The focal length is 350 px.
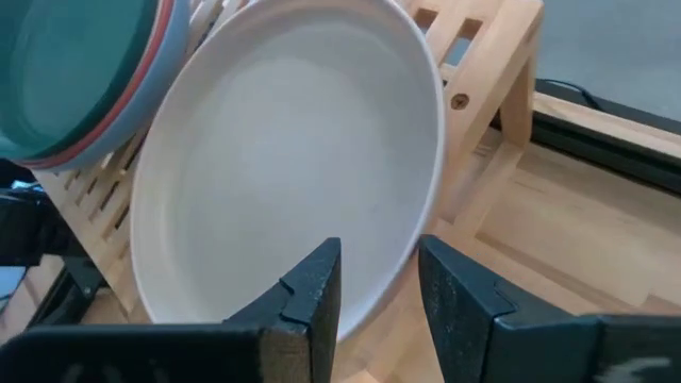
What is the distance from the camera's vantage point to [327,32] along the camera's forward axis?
17.8cm

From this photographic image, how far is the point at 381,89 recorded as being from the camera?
15.5 centimetres

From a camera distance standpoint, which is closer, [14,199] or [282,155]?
[282,155]

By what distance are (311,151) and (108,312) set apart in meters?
0.477

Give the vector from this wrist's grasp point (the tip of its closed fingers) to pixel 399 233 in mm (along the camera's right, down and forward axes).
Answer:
(10, -2, 25)

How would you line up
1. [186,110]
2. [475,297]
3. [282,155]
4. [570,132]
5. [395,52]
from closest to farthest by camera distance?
[475,297] → [395,52] → [282,155] → [186,110] → [570,132]

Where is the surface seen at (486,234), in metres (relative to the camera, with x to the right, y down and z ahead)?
(0.120, 0.037, 0.295)

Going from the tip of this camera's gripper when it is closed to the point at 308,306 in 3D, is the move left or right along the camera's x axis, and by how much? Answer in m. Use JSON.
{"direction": "left", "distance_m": 0.018}

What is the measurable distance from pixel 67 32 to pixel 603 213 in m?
0.437

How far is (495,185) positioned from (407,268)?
8.58 inches

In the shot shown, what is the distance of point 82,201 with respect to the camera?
0.272 m

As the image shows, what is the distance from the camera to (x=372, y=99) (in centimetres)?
15.8

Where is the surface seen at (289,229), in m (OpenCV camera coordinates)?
(-0.028, 0.018, 0.171)

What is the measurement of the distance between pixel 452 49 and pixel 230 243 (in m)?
0.152

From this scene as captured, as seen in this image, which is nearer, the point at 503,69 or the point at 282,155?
the point at 503,69

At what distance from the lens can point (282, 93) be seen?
0.625 feet

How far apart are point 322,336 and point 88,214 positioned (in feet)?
0.897

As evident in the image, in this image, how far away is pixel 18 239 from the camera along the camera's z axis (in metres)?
0.378

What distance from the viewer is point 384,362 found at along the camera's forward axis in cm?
29.9

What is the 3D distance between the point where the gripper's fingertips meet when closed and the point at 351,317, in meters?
0.033

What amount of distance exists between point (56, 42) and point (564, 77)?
4.295 ft

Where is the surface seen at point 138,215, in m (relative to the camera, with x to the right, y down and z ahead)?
(-0.122, 0.014, 0.201)

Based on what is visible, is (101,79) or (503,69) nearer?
(503,69)

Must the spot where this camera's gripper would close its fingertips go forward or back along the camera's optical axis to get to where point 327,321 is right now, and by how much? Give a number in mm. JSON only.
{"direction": "back", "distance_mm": 36}

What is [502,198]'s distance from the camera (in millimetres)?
297

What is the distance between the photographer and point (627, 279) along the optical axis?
0.247 metres

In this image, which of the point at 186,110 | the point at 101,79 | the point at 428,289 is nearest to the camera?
the point at 428,289
